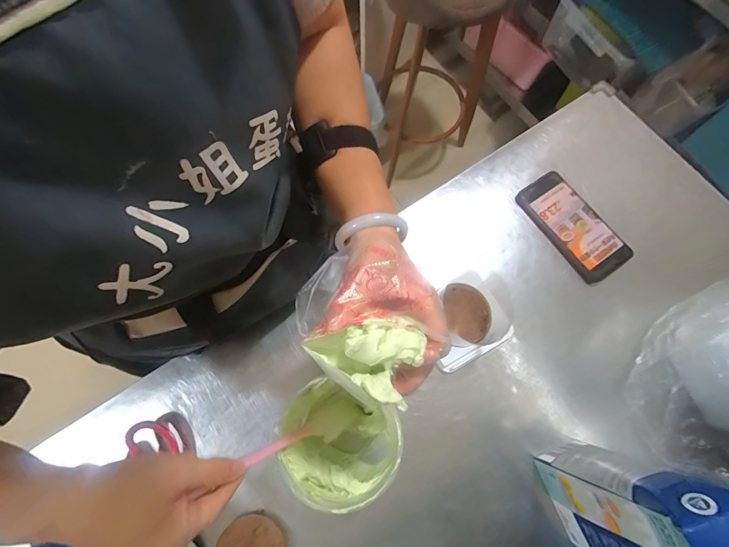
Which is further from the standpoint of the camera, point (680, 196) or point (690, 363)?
point (680, 196)

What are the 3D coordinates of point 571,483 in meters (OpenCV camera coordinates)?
(0.205, 0.207, 0.336)

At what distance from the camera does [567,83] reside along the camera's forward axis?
107.6 cm

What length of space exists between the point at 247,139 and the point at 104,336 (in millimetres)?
248

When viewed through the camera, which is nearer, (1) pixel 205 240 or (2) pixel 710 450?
(1) pixel 205 240

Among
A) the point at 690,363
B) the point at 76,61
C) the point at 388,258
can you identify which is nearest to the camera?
the point at 76,61

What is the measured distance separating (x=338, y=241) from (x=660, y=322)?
0.40 metres

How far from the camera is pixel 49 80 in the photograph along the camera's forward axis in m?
0.14

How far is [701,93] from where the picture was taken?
830mm

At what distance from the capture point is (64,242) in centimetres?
17.5

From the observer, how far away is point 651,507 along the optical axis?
0.25 m

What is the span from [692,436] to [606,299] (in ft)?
0.57

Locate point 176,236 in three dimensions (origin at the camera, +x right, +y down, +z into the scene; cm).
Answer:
(-11.6, -2.3, 20.9)

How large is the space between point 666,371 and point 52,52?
0.59 metres

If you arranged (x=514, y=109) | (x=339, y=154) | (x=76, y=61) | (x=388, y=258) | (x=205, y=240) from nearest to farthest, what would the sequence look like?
1. (x=76, y=61)
2. (x=205, y=240)
3. (x=388, y=258)
4. (x=339, y=154)
5. (x=514, y=109)

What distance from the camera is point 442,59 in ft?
4.85

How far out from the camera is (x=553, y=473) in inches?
14.29

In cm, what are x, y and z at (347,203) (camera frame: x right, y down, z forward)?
(-1.5, -6.1, 29.7)

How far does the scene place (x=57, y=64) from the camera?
13.5 centimetres

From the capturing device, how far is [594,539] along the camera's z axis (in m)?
0.33

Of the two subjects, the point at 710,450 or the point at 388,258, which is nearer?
the point at 388,258

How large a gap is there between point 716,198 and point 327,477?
0.64 metres

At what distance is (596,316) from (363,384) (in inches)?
15.02
